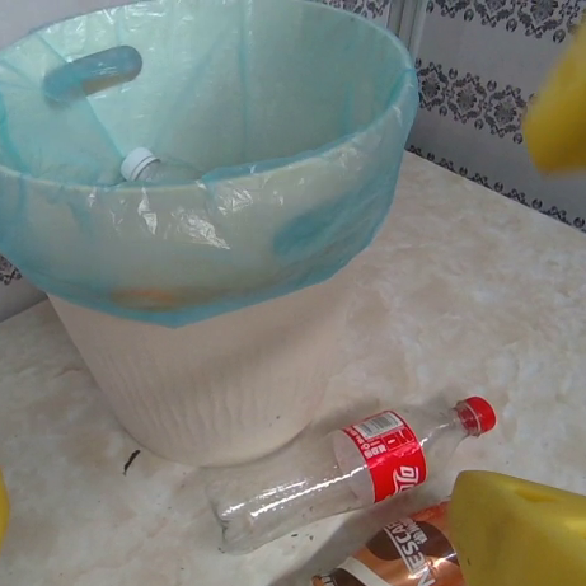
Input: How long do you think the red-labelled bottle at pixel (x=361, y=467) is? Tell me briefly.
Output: Estimated 24.2 centimetres.
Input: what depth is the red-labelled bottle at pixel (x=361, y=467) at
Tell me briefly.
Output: Maybe 37.0 centimetres.
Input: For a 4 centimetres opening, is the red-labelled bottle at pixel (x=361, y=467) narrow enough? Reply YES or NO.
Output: NO
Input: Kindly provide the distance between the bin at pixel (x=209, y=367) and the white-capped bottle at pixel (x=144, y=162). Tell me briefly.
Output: Estimated: 22.1 centimetres.
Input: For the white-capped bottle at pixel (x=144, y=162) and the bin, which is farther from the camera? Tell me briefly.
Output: The white-capped bottle is the more distant one.
